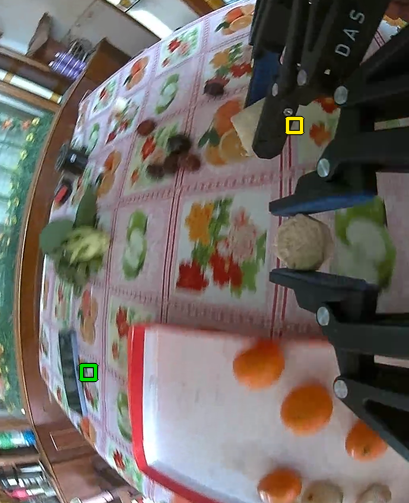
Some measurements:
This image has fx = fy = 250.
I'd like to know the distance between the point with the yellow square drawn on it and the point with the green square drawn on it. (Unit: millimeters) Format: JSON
{"estimate_mm": 447}

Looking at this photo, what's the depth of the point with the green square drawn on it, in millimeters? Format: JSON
{"estimate_mm": 340}

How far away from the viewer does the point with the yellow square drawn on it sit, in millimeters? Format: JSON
{"estimate_mm": 188}

